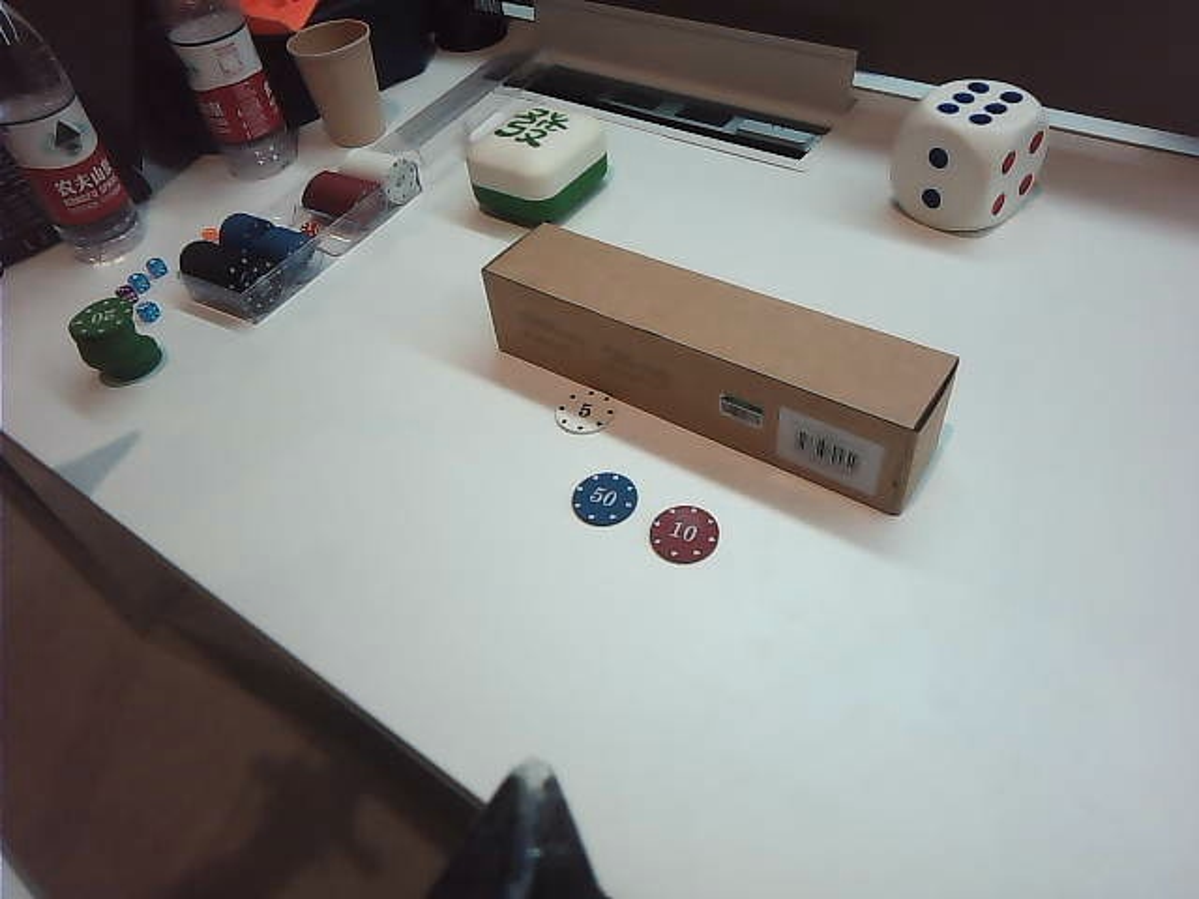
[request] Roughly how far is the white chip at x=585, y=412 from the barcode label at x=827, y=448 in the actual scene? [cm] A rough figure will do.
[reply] Just about 16 cm.
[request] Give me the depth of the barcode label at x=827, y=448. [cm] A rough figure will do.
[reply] Roughly 47 cm from the viewpoint.
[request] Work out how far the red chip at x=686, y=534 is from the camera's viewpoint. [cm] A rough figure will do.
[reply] Roughly 47 cm from the viewpoint.
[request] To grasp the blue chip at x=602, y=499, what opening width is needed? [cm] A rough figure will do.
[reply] Probably around 4 cm.
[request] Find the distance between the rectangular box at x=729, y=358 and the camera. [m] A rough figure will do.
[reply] 0.47 m or so.
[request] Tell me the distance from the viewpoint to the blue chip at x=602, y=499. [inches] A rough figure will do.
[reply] The depth is 20 in.
